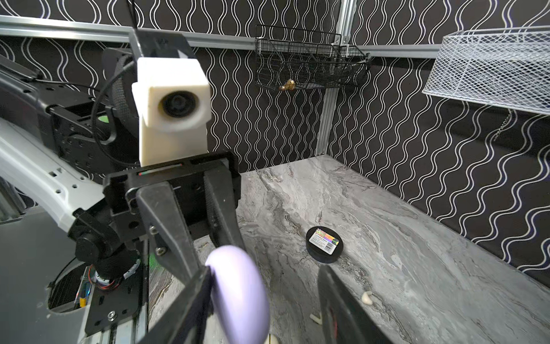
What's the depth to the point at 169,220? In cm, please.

12

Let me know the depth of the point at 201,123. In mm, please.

121

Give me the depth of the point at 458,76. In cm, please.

38

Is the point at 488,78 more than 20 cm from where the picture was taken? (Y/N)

Y

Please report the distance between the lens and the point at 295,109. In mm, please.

784

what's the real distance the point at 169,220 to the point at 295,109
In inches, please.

29

